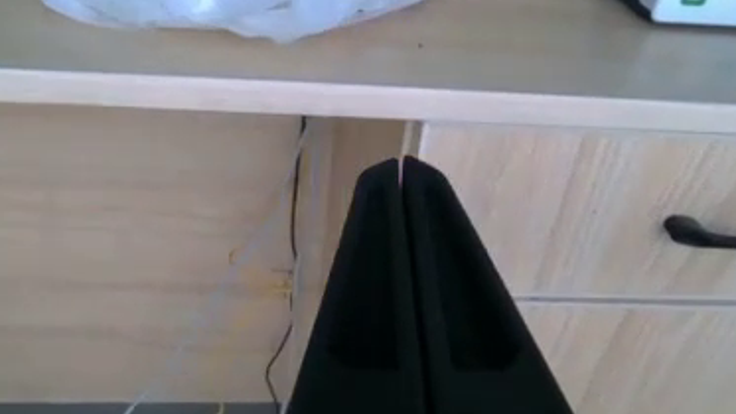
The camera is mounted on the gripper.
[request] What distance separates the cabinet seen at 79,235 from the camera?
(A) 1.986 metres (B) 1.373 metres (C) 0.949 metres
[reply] (C)
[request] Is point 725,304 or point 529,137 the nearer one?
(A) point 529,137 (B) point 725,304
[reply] (A)
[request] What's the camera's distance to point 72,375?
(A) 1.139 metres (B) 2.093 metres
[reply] (A)
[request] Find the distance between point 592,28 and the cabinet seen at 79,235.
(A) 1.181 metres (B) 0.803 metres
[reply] (B)
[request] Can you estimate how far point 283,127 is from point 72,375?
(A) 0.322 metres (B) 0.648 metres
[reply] (B)
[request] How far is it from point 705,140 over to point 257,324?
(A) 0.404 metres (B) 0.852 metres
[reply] (B)
